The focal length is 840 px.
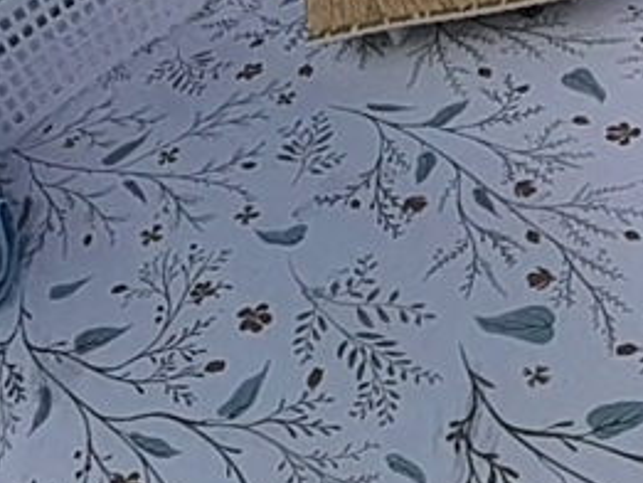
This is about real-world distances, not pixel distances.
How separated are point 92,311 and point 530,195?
0.225 m

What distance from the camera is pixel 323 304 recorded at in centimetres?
37.7

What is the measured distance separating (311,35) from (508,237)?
177 millimetres

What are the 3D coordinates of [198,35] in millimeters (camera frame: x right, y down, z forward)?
(-88, -143, 573)

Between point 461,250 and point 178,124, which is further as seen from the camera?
point 178,124

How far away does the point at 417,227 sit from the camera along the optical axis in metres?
0.392

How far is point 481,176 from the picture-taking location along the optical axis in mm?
403

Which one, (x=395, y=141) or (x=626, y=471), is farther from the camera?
(x=395, y=141)

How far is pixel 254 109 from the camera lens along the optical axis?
0.492 meters

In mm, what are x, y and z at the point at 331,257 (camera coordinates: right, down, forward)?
(5, 8, 395)

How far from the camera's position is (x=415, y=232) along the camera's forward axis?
391 millimetres

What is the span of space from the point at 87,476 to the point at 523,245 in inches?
8.63

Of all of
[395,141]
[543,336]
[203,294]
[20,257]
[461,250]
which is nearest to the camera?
[543,336]

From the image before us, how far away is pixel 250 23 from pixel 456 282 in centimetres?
28.1

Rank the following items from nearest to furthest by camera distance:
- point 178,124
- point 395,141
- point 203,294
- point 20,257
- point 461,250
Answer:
point 461,250
point 203,294
point 395,141
point 20,257
point 178,124

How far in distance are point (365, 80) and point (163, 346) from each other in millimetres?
196

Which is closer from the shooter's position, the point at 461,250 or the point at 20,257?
the point at 461,250

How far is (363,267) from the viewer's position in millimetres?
385

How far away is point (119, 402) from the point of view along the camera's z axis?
0.374m

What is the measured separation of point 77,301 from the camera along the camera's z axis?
1.400 ft

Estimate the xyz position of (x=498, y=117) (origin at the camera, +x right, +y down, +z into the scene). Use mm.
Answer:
(91, -66, 429)

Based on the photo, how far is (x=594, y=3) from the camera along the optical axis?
0.477 meters

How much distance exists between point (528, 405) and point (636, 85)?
20.2 cm
